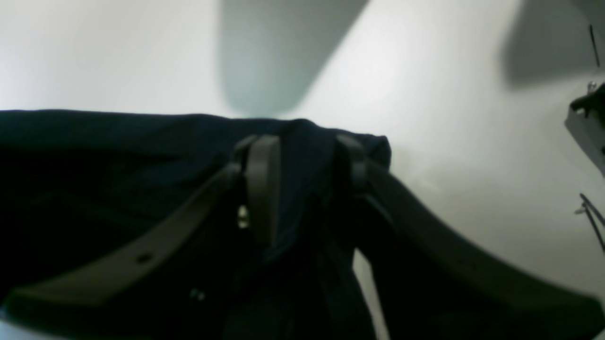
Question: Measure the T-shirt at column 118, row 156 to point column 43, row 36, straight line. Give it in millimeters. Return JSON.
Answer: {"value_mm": 147}

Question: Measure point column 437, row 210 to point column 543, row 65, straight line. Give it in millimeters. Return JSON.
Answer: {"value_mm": 136}

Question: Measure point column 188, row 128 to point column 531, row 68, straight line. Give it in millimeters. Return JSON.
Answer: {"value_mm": 248}

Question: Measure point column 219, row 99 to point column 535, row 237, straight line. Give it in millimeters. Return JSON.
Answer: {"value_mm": 248}

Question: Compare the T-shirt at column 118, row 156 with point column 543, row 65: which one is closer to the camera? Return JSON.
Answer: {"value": "T-shirt at column 118, row 156"}

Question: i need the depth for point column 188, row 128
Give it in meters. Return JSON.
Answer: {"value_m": 0.161}

